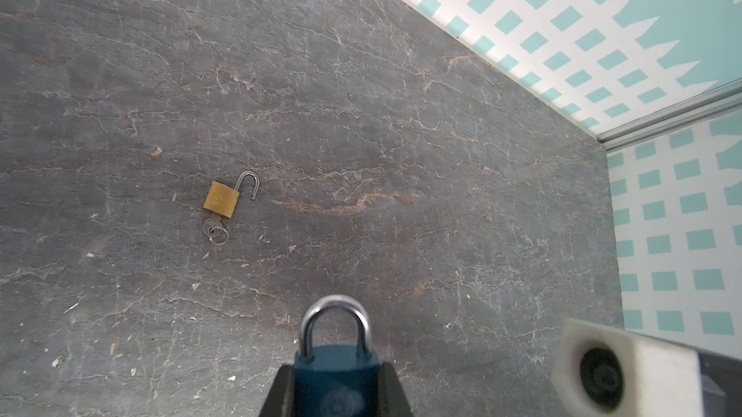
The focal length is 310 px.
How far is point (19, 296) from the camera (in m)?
0.209
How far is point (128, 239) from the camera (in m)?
0.243
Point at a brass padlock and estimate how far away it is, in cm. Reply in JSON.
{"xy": [221, 199], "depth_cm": 27.1}
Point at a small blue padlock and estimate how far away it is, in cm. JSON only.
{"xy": [335, 370], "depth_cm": 8.4}
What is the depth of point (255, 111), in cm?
31.3
